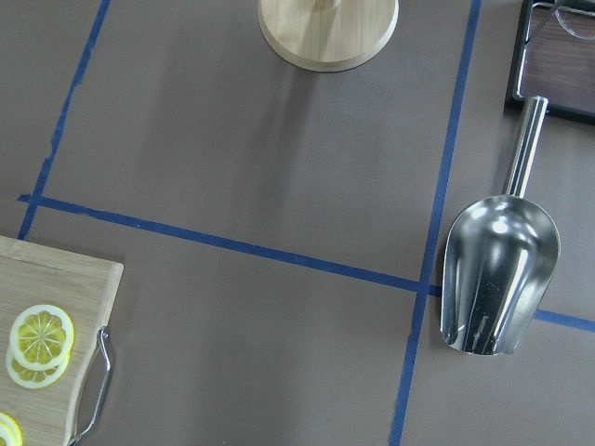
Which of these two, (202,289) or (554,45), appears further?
(554,45)

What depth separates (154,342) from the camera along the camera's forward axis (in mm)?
411

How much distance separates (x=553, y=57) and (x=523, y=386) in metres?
0.33

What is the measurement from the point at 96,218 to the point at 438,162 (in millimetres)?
351

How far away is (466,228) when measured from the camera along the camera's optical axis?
0.40 meters

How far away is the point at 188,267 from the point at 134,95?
7.67 inches

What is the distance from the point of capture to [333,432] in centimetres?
39.3

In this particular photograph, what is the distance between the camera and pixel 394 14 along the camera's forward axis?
1.501 ft

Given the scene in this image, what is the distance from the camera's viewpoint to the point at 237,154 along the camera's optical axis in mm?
443

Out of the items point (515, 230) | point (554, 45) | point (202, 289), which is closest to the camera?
point (515, 230)

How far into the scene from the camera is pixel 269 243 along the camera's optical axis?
426mm

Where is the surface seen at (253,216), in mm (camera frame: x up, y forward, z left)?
(6, 431, 46)

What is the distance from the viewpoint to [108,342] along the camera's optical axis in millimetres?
412

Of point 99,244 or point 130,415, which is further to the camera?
point 99,244

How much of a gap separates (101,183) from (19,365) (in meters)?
0.19

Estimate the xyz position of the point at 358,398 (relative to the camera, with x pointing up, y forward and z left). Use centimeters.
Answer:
(-16.4, 39.8, -5.5)

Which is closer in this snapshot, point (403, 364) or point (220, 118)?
point (403, 364)

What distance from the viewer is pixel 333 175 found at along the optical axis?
437mm

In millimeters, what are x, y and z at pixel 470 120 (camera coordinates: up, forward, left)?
(105, 444, -178)

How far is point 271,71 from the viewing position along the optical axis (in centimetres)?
45.9

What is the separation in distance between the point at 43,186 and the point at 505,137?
477mm

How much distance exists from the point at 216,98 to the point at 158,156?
0.284ft

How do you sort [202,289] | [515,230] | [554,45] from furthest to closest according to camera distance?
[554,45], [202,289], [515,230]
